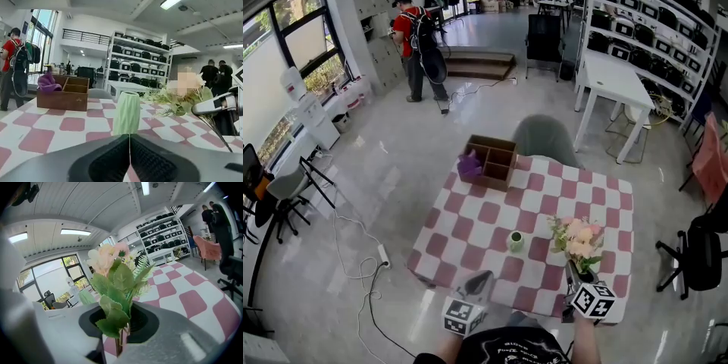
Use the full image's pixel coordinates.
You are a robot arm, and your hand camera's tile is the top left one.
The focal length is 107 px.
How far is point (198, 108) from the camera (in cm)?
23.8
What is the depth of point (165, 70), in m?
3.448
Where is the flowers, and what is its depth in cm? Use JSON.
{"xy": [175, 102], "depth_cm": 27.0}
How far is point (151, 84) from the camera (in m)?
3.269
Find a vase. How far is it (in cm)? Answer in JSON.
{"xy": [127, 114], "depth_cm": 19.8}
